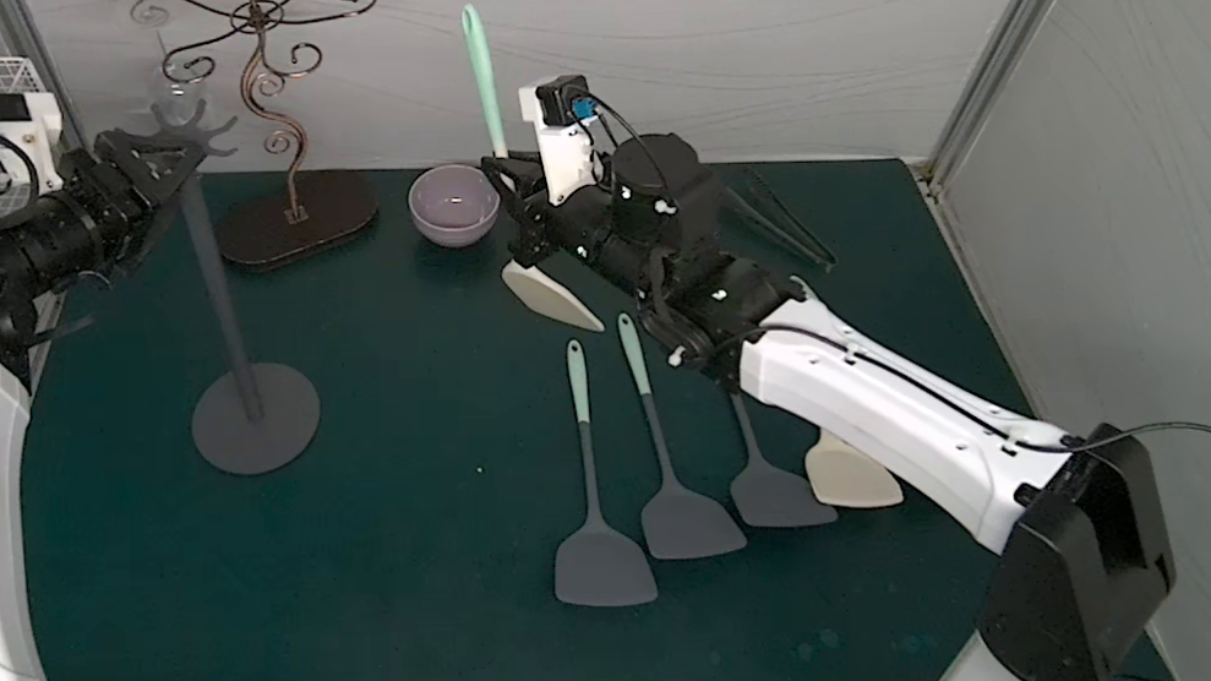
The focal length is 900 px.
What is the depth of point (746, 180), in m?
1.215
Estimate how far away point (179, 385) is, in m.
1.021
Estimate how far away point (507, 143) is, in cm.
74.9
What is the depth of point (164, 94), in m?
1.004
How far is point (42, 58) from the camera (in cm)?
109.7
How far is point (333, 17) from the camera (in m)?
0.889
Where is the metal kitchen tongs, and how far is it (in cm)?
(827, 259), 114.3 cm
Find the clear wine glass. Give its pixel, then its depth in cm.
(152, 9), 93.7 cm
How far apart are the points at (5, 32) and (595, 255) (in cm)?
79.7
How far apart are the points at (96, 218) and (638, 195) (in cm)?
36.6
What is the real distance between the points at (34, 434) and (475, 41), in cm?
66.8
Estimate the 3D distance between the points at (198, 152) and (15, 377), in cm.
22.3
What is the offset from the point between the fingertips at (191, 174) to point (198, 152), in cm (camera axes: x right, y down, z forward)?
1.6, -1.3, -3.3
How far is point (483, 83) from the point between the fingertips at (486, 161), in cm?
7.2
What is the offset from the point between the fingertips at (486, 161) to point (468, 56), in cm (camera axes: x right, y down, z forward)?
-1.5, -7.8, -5.1
